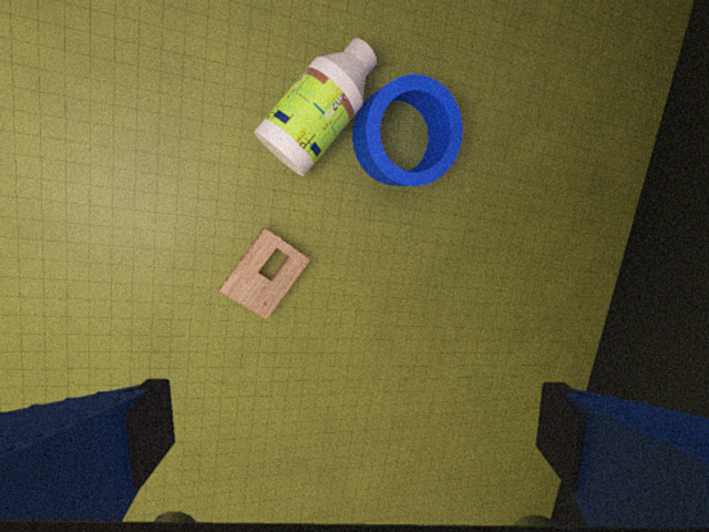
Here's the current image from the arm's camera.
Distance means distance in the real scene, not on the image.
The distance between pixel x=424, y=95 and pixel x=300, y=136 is 14 cm.
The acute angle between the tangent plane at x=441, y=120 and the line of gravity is 0 deg.
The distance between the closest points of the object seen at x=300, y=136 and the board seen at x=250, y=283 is 6 cm.
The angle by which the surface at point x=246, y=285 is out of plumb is 90 deg.
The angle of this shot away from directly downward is 21 deg.
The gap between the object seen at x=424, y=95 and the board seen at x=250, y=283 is 11 cm.
